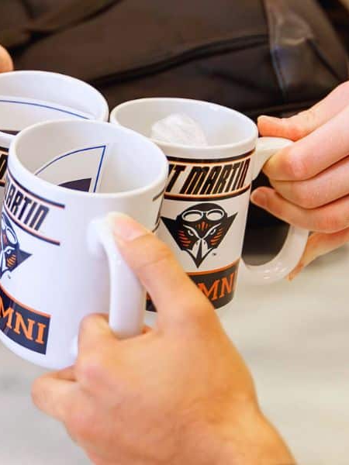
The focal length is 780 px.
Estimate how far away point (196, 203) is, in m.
0.566
